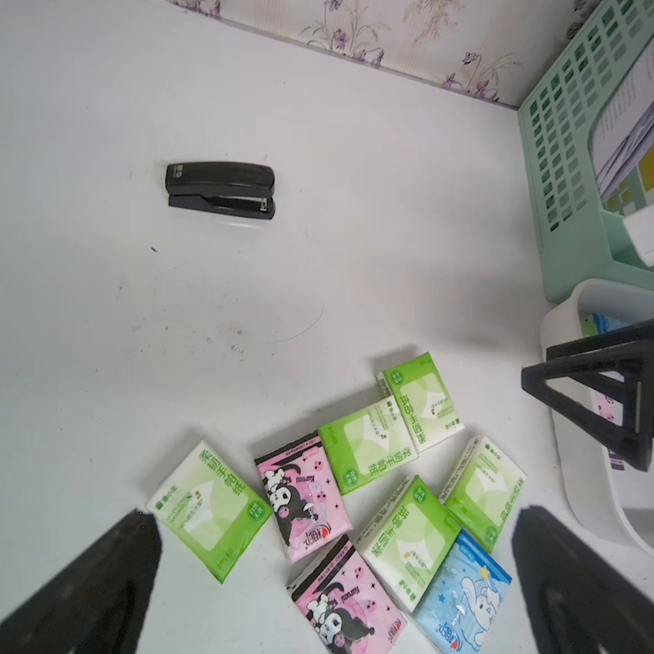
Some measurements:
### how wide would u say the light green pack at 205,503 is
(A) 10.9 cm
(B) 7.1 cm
B

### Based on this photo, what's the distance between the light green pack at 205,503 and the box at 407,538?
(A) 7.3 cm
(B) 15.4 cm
B

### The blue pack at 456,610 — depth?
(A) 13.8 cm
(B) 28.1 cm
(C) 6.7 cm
B

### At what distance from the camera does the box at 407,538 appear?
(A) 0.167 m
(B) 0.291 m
B

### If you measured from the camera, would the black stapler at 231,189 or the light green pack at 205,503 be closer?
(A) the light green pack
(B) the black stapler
A

